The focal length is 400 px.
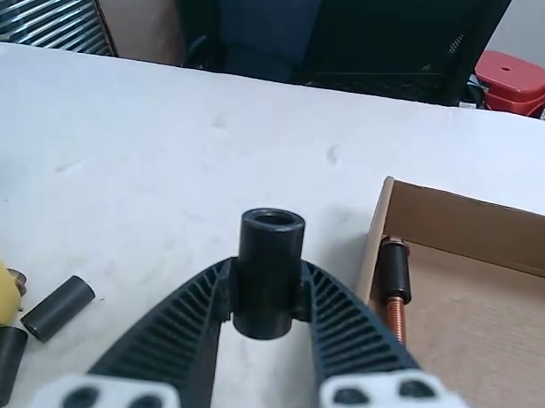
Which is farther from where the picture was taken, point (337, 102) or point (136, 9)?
point (136, 9)

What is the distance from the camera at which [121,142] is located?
36.9 centimetres

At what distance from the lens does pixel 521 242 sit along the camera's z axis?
24.7 centimetres

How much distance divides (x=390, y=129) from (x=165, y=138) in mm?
219

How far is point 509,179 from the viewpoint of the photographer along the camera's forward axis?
0.34m

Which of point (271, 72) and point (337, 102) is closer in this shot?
point (337, 102)

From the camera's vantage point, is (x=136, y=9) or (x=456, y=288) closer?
(x=456, y=288)

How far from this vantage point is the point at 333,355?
0.09m

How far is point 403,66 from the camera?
2.164ft

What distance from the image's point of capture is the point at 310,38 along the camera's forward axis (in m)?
0.56

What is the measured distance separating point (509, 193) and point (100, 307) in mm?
318

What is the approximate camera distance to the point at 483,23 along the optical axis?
1.982ft

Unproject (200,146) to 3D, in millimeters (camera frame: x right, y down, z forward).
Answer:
(-66, -53, 367)

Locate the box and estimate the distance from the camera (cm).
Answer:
[449,206], 24.9 cm

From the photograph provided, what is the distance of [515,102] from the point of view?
1319mm

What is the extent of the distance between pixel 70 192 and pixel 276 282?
9.91 inches

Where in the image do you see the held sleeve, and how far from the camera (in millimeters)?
[272,254], 120 millimeters

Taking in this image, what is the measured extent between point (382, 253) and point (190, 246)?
0.421 ft

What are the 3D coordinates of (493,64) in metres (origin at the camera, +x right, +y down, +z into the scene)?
(0.780, -0.496, 1.404)
